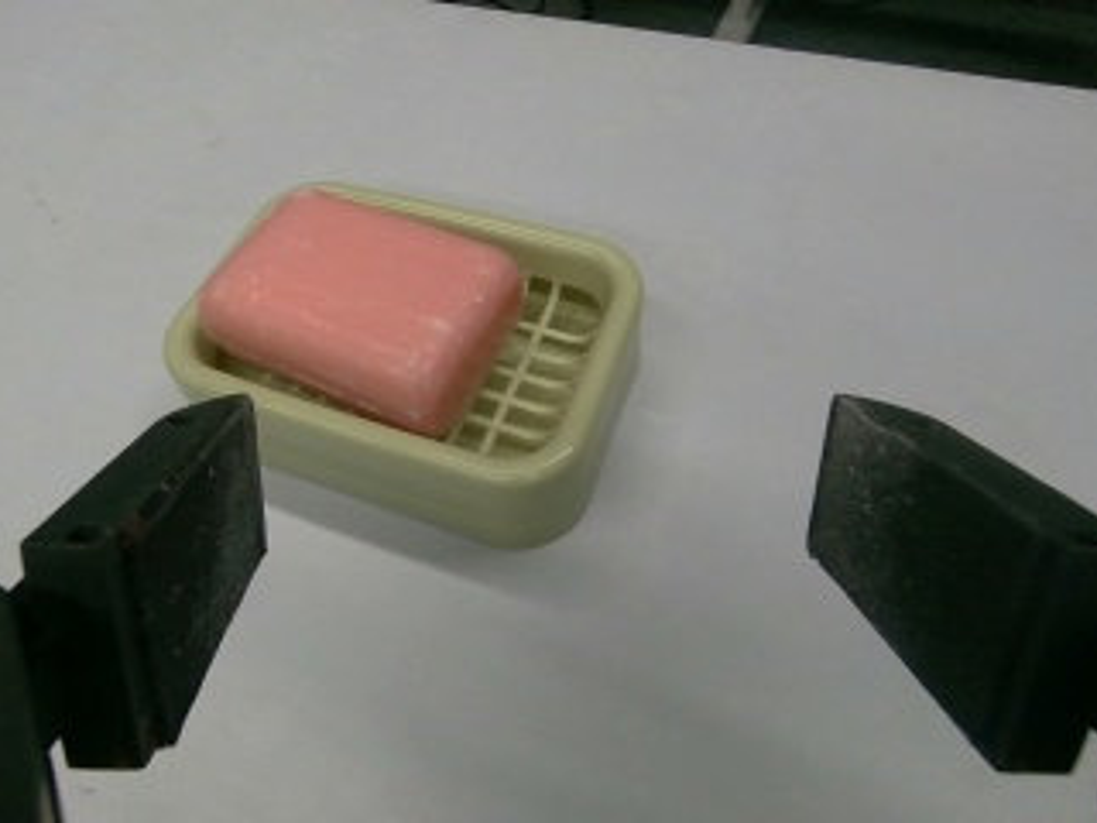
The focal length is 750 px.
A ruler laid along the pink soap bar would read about 7.6cm.
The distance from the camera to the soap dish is 17.3cm.
